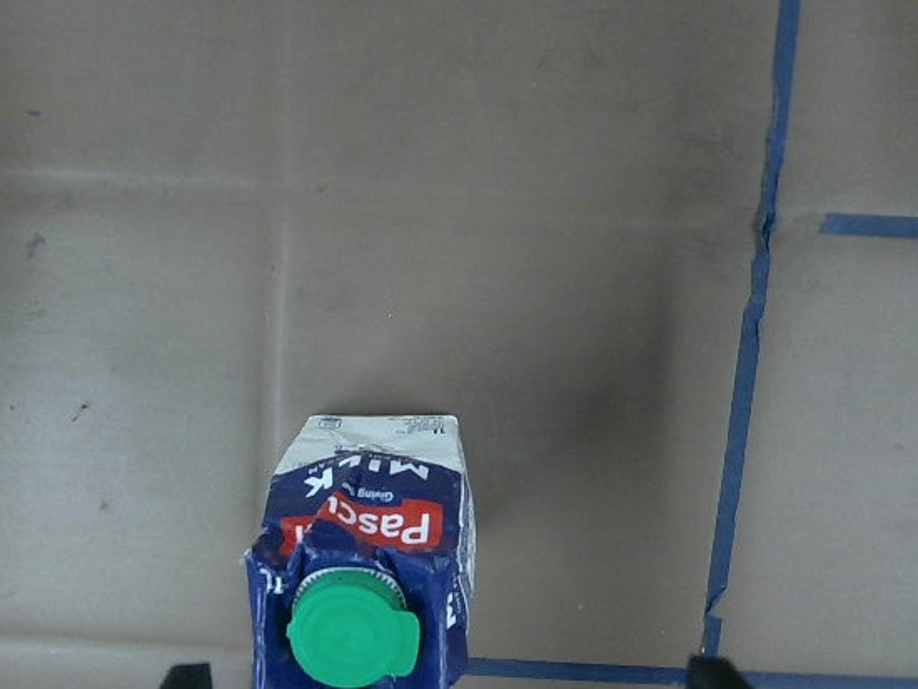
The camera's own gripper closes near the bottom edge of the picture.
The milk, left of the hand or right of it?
Left
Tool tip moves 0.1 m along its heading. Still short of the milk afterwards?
No
